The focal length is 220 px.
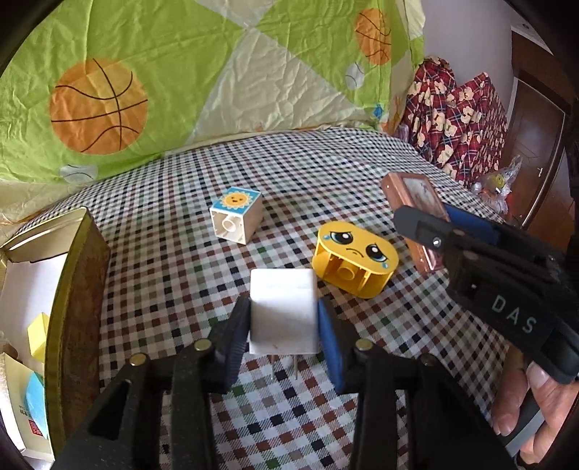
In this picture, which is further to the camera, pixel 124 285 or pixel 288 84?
pixel 288 84

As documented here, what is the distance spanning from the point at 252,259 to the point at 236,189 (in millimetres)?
65

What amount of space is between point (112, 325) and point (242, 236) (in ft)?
0.428

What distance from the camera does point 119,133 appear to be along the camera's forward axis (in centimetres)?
22.0

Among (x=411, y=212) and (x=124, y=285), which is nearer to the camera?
(x=411, y=212)

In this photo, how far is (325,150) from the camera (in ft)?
1.110

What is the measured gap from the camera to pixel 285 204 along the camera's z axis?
22.8 cm

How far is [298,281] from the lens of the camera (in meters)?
0.118

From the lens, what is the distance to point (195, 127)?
29.0 centimetres

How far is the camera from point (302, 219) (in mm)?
214

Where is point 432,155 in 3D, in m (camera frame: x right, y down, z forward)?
(0.479, -0.293, 0.546)

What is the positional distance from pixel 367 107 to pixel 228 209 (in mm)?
465

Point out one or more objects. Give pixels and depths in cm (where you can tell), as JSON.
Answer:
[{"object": "white charger", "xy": [283, 315], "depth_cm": 10.9}, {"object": "sun block", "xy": [237, 214], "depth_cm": 16.7}, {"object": "gold tin", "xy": [78, 297]}]

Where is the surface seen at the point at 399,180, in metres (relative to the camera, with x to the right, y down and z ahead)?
(0.079, -0.045, 0.130)

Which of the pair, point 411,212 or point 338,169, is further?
point 338,169

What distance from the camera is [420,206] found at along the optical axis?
4.92 inches

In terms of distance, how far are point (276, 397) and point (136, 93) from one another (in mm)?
368

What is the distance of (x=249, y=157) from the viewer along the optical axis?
1.003ft
